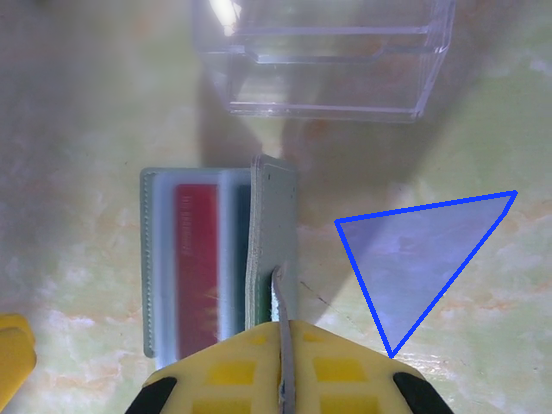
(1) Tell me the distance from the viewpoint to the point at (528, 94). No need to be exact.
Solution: 16 centimeters
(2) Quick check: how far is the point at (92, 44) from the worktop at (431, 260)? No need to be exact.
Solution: 23 centimeters
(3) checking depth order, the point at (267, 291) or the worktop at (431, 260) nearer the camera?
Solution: the point at (267, 291)
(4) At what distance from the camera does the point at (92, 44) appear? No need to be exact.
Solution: 20 centimeters
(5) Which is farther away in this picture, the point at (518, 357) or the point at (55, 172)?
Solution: the point at (55, 172)
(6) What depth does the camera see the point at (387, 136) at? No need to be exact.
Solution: 17 centimeters
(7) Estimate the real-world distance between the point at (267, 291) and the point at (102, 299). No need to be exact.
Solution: 13 centimeters
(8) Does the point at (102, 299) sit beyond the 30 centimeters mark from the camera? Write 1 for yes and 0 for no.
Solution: 0
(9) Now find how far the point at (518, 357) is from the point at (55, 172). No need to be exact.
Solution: 29 centimeters
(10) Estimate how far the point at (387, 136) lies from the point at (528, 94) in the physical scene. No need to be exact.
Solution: 7 centimeters
